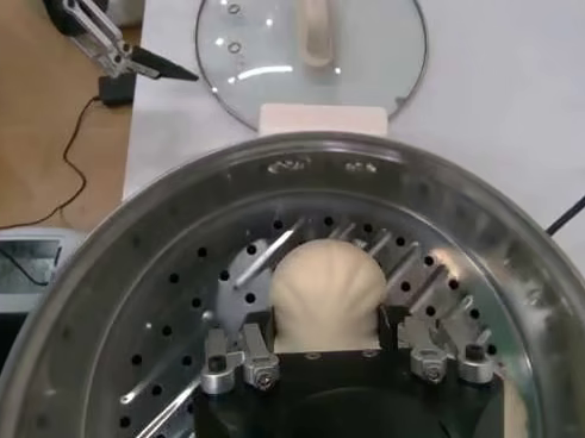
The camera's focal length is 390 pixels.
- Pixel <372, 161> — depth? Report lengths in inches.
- Roughly 8.8 inches
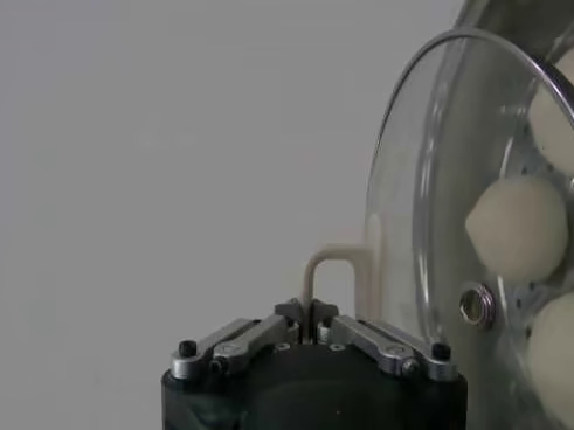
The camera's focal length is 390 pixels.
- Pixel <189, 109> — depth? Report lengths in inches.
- Roughly 21.8 inches
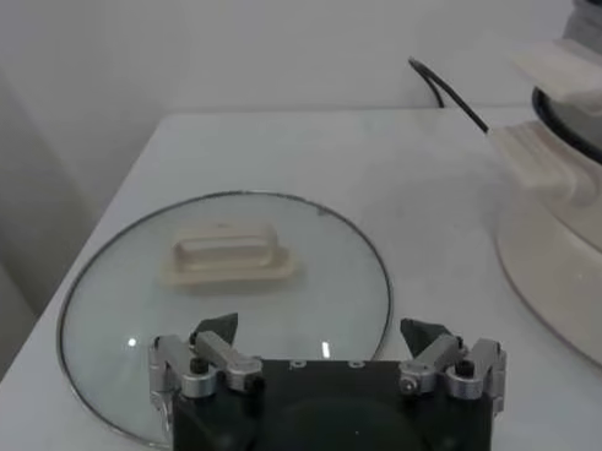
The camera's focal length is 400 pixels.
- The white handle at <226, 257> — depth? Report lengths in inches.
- Roughly 13.1 inches
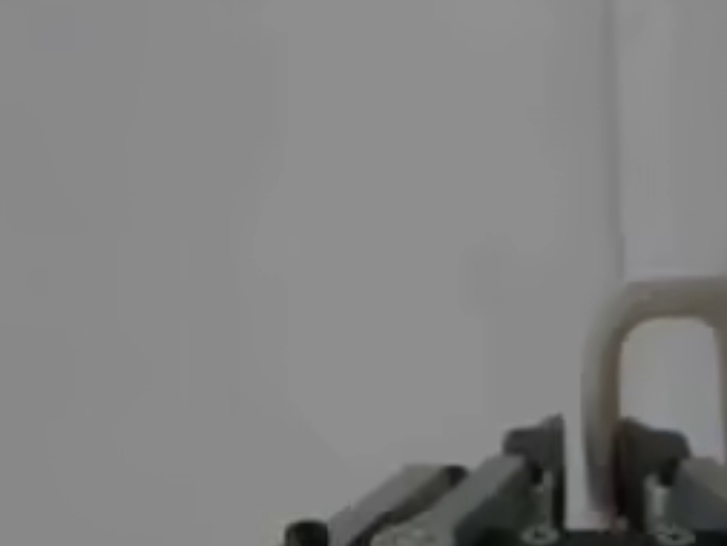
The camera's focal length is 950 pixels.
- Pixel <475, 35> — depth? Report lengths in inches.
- Roughly 22.2 inches
